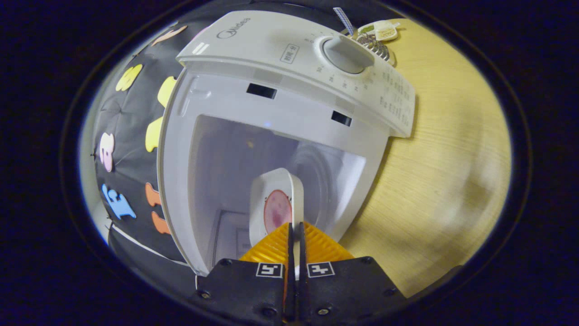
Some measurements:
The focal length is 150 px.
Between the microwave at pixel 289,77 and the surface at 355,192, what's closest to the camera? the microwave at pixel 289,77
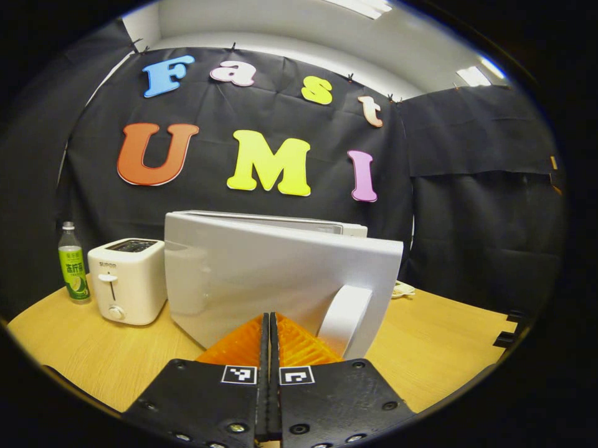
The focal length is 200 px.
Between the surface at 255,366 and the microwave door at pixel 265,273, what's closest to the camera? the surface at 255,366
